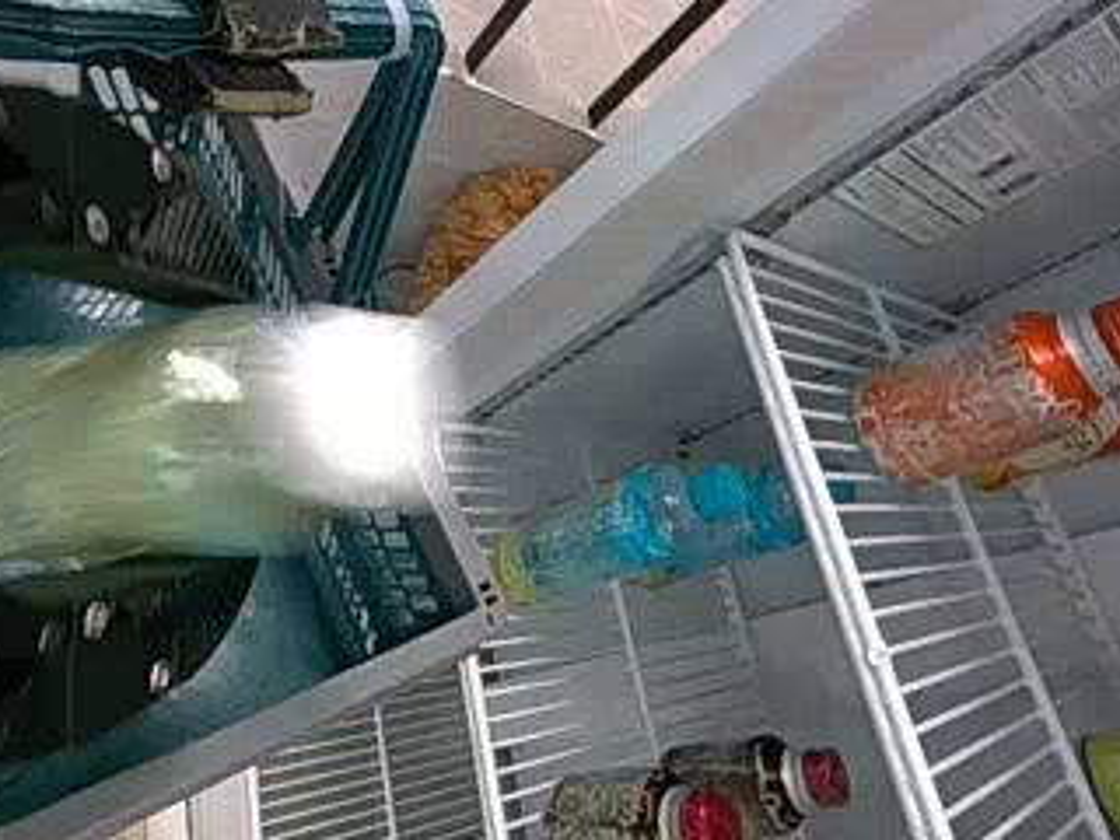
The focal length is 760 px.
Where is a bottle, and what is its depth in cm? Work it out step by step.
Position in the image: (992, 393)
Edge pixels: (989, 327), (1039, 443)
Apparent span = sqrt((1039 - 989)^2 + (443 - 327)^2) = 126 px
Real span ≈ 5.9 cm
Depth = focal length * real span / apparent span = 760 * 5.9 / 126 = 35.6 cm
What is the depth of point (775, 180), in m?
0.397
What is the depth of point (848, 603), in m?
0.340
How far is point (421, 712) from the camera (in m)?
1.024
